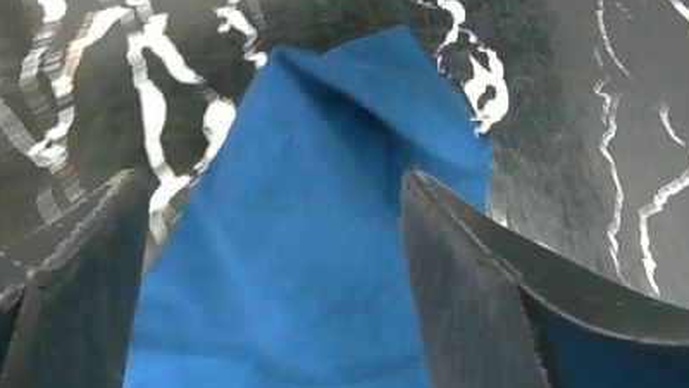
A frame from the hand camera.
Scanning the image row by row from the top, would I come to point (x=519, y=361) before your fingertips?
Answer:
no
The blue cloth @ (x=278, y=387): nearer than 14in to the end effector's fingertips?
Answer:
yes
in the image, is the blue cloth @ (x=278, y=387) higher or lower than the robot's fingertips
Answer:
lower
